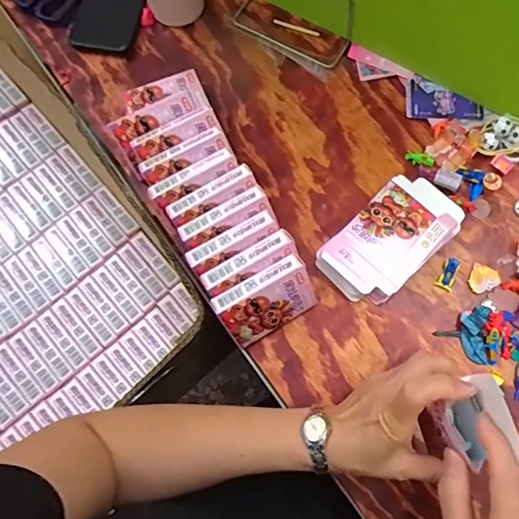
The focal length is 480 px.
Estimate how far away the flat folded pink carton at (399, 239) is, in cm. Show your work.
Edge pixels: (339, 289), (440, 190)
Real span: about 15.3 cm
Span in pixels = sqrt((440 - 339)^2 + (289 - 190)^2) = 141 px
Distance = focal length * real span / span in pixels = 480 * 15.3 / 141 = 52.1 cm
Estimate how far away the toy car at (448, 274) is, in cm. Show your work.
Edge pixels: (455, 258), (441, 289)
Real span: about 3.6 cm
Span in pixels = sqrt((455 - 441)^2 + (289 - 258)^2) = 34 px
Distance = focal length * real span / span in pixels = 480 * 3.6 / 34 = 50.8 cm
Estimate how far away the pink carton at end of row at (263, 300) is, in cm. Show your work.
Edge pixels: (224, 325), (309, 278)
Real span: about 9.7 cm
Span in pixels = sqrt((309 - 224)^2 + (325 - 278)^2) = 97 px
Distance = focal length * real span / span in pixels = 480 * 9.7 / 97 = 48.0 cm
